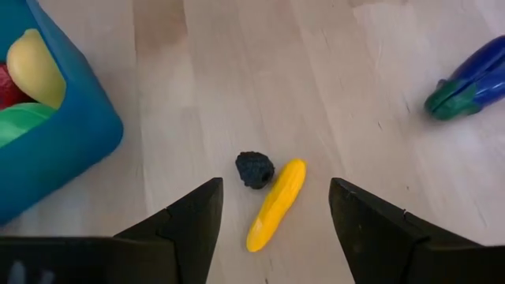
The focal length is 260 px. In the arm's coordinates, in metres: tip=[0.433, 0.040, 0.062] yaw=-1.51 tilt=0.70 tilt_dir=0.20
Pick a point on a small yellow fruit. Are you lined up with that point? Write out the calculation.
Small yellow fruit: pixel (281, 197)
Where the gripper would land if lowered straight down: (280, 203)
Gap right in the picture ≈ 0.001 m
Gap up in the picture ≈ 0.004 m
Picture right, in the arm's axes = (cos(yaw), sin(yaw)) = (cos(-1.51), sin(-1.51)) = (0.061, -0.998)
Picture up, in the arm's axes = (-sin(yaw), cos(yaw)) = (0.998, 0.061)
Move = gap right * picture right + gap up * picture up = 0.001 * (0.061, -0.998) + 0.004 * (0.998, 0.061) = (0.004, -0.001) m
New position = tip + move = (0.433, 0.040) + (0.004, -0.001) = (0.437, 0.039) m
Distance to move = sqrt(0.004^2 + (-0.001)^2) = 0.004 m
Lined up (within 0.02 m)? 0.004 < 0.02, so yes
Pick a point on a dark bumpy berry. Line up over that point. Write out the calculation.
Dark bumpy berry: pixel (255, 166)
Where the gripper would land if lowered straight down: (280, 203)
Gap right in the picture ≈ -0.015 m
Gap up in the picture ≈ 0.022 m
Picture right, in the arm's axes = (cos(yaw), sin(yaw)) = (cos(-1.51), sin(-1.51)) = (0.061, -0.998)
Picture up, in the arm's axes = (-sin(yaw), cos(yaw)) = (0.998, 0.061)
Move = gap right * picture right + gap up * picture up = -0.015 * (0.061, -0.998) + 0.022 * (0.998, 0.061) = (0.021, 0.016) m
New position = tip + move = (0.433, 0.040) + (0.021, 0.016) = (0.454, 0.056) m
Distance to move = sqrt(0.021^2 + 0.016^2) = 0.026 m
Lined up before moving (within 0.02 m)? 0.026 >= 0.02, so no
